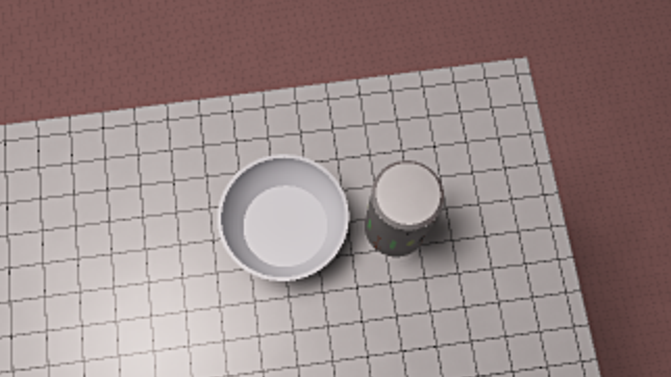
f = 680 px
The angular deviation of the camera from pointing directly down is 18°.
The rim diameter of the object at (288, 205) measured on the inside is 12.5 centimeters.
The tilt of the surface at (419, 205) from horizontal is 0°.
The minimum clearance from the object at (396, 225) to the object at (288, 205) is 1.8 centimeters.
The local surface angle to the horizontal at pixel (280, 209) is 0°.
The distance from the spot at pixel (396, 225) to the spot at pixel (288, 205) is 16.0 centimeters.
